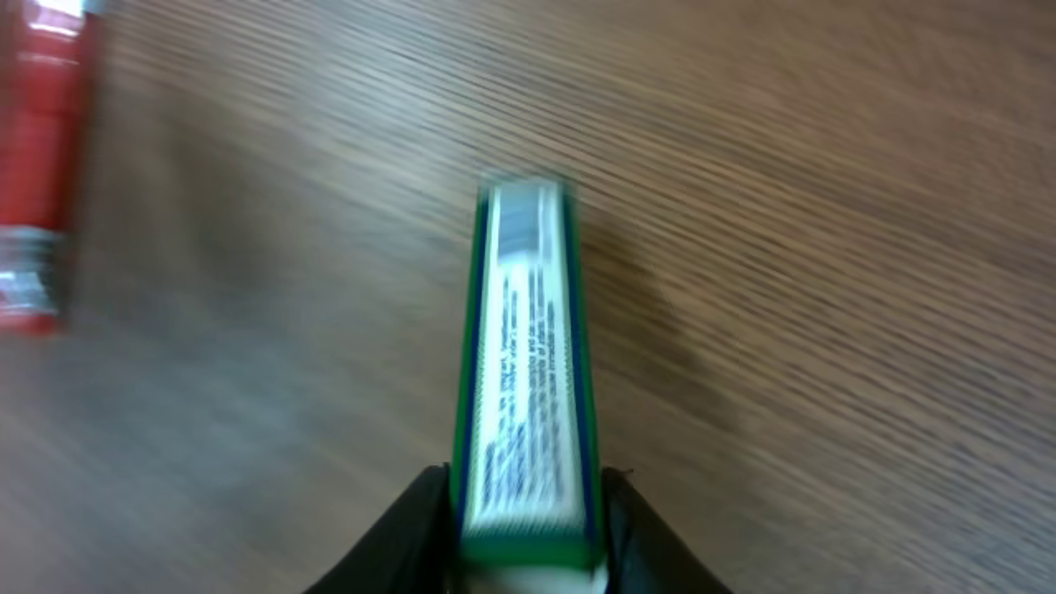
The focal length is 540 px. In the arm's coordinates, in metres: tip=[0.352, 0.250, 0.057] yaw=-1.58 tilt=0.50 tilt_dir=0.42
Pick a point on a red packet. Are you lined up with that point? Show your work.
Red packet: pixel (50, 48)
Spot straight below the gripper: (521, 492)
Offset right in the image ~ -0.193 m
Offset up in the image ~ 0.126 m
Image right, in the arm's axes = (cos(yaw), sin(yaw)) = (cos(-1.58), sin(-1.58)) = (-0.009, -1.000)
Image up, in the arm's axes = (-sin(yaw), cos(yaw)) = (1.000, -0.009)
Move = offset right * image right + offset up * image up = -0.193 * (-0.009, -1.000) + 0.126 * (1.000, -0.009) = (0.128, 0.192) m
Goal = tip + move = (0.352, 0.250) + (0.128, 0.192) = (0.480, 0.442) m
Distance to move = sqrt(0.128**2 + 0.192**2) = 0.231 m
Lined up (within 0.02 m)? 0.231 >= 0.02, so no
